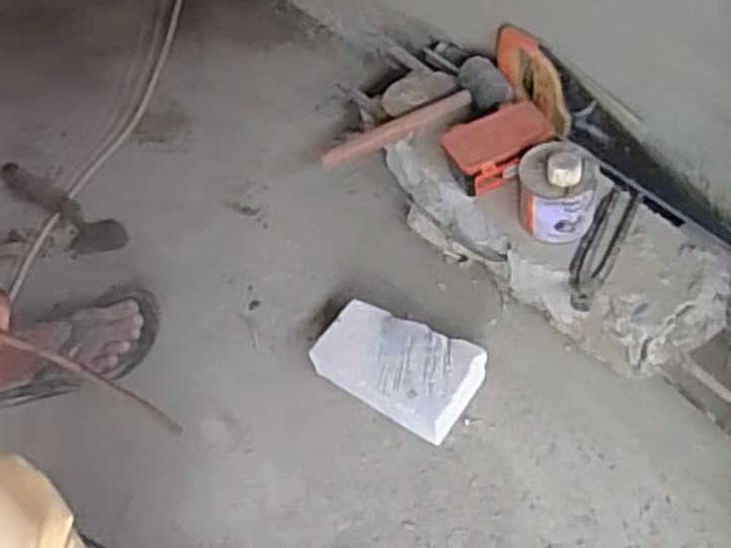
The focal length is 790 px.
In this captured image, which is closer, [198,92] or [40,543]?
[40,543]

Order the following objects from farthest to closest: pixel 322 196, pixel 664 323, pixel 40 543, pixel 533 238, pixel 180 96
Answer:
pixel 180 96, pixel 322 196, pixel 533 238, pixel 664 323, pixel 40 543

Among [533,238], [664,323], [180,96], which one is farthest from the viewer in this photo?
[180,96]

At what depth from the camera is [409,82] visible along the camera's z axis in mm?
1229

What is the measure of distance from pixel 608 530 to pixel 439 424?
0.785 feet

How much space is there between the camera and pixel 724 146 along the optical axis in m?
0.989

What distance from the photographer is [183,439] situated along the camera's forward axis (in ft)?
3.474

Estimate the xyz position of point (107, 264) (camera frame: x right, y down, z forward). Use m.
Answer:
(-0.385, -0.014, 1.234)

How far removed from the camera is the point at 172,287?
3.925ft

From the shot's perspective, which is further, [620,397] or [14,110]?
[14,110]

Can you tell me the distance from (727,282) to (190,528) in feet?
2.387

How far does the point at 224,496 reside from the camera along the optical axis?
101.6 cm

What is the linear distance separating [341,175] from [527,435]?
520 mm

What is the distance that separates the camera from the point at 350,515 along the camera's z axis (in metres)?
0.982

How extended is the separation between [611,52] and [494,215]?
28.8 cm

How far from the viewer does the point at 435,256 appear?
1171 mm

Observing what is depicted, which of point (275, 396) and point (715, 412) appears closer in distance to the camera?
point (715, 412)

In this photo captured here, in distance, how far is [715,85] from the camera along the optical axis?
95.4 centimetres

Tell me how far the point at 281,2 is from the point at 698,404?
1.052 m

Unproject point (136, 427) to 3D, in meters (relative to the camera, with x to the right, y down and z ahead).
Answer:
(-0.301, 0.203, 1.083)

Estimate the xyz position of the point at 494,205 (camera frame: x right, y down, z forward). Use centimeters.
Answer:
(17.5, -9.3, 106.2)

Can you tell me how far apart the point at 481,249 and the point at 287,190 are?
36.9cm

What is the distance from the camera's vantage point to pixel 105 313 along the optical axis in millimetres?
1100
